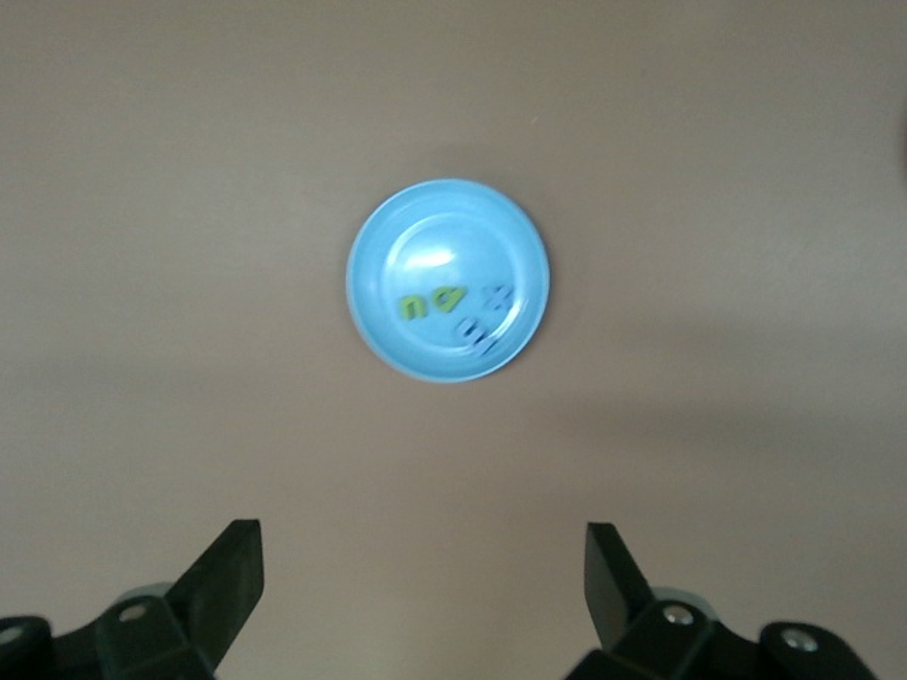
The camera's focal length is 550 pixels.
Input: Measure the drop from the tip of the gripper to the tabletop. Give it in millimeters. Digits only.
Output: 413
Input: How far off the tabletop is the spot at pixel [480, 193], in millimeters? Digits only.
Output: 22
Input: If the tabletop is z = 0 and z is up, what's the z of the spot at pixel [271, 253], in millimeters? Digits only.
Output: 0
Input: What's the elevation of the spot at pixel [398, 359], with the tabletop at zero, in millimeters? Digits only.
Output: 19
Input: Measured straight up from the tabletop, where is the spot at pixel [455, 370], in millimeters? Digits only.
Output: 17
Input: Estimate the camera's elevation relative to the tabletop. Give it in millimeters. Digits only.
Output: 567
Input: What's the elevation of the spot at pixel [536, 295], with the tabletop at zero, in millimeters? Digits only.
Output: 19
